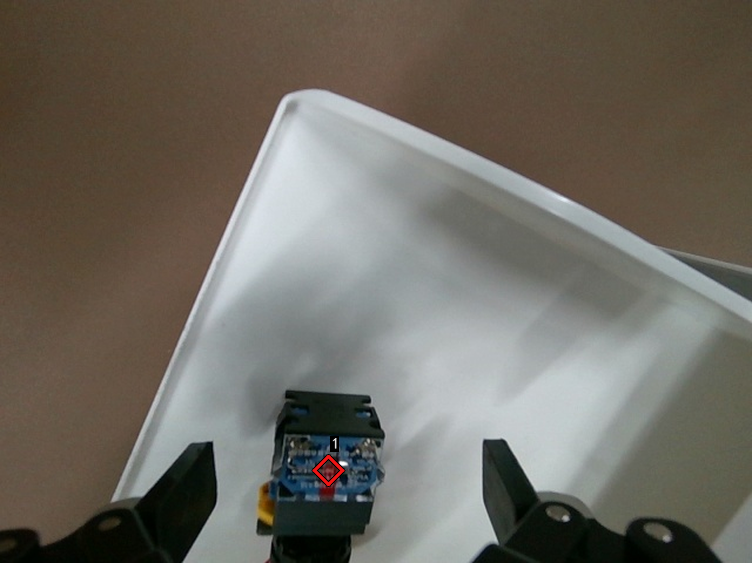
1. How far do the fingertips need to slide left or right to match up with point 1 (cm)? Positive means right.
-0.5
